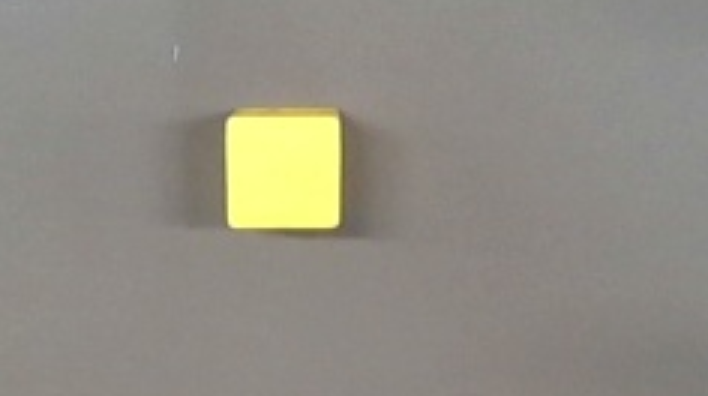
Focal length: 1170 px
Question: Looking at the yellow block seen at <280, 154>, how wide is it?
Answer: 4.8 centimetres

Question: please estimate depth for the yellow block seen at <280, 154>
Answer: 48.7 centimetres

